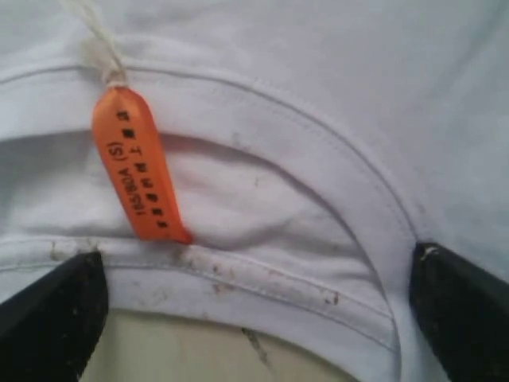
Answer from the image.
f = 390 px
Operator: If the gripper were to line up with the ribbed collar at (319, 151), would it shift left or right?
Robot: right
